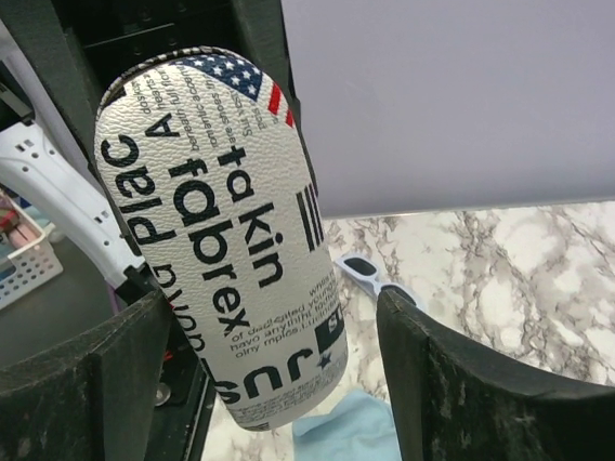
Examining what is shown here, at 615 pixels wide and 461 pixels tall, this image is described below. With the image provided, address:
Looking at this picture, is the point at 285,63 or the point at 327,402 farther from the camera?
the point at 327,402

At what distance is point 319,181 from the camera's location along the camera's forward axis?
739 millimetres

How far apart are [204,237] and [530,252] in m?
0.596

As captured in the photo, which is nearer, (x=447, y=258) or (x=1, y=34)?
(x=1, y=34)

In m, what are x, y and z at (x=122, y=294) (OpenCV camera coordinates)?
(-0.210, 0.073, 0.474)

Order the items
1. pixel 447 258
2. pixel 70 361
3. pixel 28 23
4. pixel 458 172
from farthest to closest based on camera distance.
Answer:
pixel 458 172 → pixel 447 258 → pixel 28 23 → pixel 70 361

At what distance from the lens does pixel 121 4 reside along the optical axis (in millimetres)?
169

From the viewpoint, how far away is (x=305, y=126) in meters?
0.674

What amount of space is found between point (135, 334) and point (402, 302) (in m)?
0.075

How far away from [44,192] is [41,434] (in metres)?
0.441

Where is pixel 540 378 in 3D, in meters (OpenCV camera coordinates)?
(0.040, 0.025, 0.072)

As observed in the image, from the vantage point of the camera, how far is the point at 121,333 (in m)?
0.099

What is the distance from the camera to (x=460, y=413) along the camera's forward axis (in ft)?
0.233

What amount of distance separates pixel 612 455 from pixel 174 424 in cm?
51.3

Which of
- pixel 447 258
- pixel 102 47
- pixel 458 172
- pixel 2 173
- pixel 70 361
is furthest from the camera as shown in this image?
pixel 458 172

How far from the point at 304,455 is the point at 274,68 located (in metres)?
0.402

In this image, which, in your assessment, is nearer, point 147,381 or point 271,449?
point 147,381

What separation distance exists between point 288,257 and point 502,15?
581 millimetres

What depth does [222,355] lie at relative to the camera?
134mm

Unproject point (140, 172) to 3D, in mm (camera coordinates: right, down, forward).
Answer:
(-45, -16, 113)

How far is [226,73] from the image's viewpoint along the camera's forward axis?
0.390 ft

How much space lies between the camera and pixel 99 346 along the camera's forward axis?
90 mm

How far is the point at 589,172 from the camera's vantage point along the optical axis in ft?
2.297
